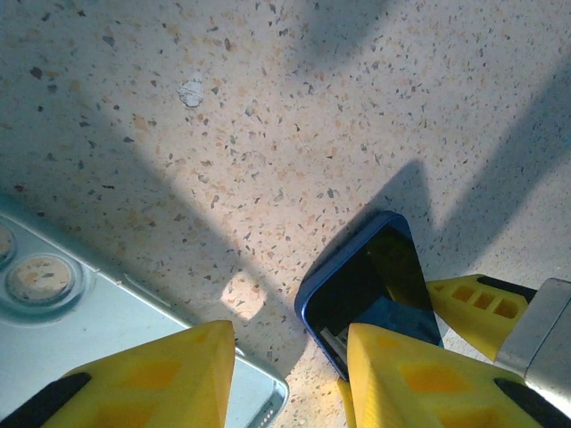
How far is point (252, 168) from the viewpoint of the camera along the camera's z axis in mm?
129

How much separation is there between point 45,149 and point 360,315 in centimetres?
14.7

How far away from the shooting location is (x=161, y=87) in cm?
10.4

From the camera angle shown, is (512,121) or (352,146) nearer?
(352,146)

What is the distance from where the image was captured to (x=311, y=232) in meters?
0.15

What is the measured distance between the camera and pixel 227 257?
0.436ft

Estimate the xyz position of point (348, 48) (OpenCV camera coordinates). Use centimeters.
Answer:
(2.5, -6.6, 13.8)

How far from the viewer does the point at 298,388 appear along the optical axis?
0.18 metres

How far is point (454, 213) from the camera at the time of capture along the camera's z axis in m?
0.22

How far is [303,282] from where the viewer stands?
15.9 cm

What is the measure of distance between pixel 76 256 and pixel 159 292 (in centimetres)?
3.4

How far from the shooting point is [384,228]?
0.552 feet

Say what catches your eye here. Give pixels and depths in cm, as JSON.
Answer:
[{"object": "pale phone case", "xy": [89, 312], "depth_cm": 10.8}]

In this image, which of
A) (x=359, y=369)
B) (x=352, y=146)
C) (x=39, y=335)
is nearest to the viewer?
(x=359, y=369)

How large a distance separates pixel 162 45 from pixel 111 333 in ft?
0.30

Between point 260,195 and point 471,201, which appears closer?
point 260,195

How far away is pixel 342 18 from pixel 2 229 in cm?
13.2

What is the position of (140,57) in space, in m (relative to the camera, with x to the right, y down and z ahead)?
(-0.041, -0.045, 0.098)
